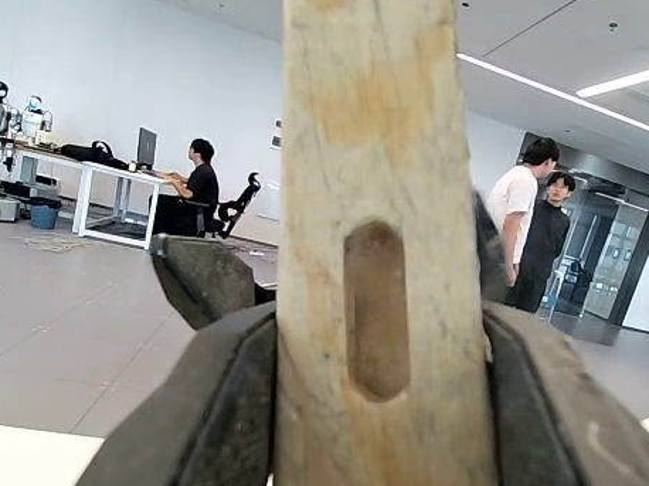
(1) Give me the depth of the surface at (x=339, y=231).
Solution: 8.2 cm
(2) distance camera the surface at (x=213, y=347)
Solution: 7.1 cm
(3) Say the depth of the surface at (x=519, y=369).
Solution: 6.3 cm
